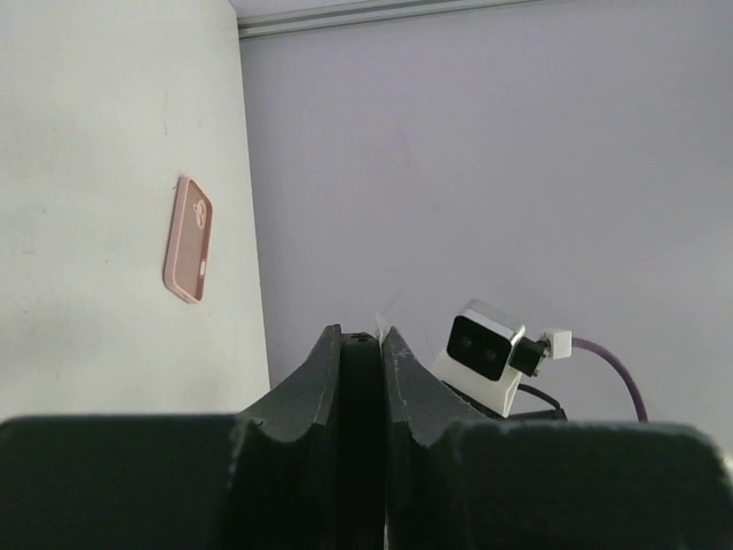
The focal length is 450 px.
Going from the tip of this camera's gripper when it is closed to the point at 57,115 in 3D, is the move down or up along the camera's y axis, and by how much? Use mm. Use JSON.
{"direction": "up", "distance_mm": 153}

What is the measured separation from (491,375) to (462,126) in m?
0.631

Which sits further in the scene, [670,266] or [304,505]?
[670,266]

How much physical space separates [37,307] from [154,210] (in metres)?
0.190

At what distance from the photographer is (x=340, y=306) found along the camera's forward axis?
2.861 feet

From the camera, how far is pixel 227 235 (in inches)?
27.15

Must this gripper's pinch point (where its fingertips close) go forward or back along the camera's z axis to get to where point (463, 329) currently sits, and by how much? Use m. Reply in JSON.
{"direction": "forward", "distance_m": 0.156}

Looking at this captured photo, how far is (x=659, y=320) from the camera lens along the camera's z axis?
0.814 metres

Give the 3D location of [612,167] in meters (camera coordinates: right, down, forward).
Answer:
(0.437, -0.205, 0.803)

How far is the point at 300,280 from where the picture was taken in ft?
2.867

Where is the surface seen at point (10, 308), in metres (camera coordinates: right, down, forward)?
(-0.249, 0.019, 0.308)

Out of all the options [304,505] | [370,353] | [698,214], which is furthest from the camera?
[698,214]

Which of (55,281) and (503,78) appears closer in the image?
(55,281)

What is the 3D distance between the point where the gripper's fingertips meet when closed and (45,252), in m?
0.315

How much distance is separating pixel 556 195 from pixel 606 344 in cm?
29.1

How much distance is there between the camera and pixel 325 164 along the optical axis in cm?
85.2

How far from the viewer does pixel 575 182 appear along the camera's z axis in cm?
81.1

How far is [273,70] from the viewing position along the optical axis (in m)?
0.848

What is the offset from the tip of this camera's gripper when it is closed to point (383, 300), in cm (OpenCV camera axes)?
(2.8, 1.9, 71.4)

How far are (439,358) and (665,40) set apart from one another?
0.808 metres

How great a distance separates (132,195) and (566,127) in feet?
2.358

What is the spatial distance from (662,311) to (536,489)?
0.942 meters

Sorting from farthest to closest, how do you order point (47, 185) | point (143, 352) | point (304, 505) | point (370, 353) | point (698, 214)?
1. point (698, 214)
2. point (143, 352)
3. point (47, 185)
4. point (370, 353)
5. point (304, 505)

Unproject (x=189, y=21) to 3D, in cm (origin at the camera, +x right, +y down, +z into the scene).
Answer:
(-24.6, -35.6, 60.8)

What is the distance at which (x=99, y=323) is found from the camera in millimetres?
395

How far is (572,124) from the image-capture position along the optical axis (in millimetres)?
805

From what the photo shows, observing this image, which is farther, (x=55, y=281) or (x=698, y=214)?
(x=698, y=214)
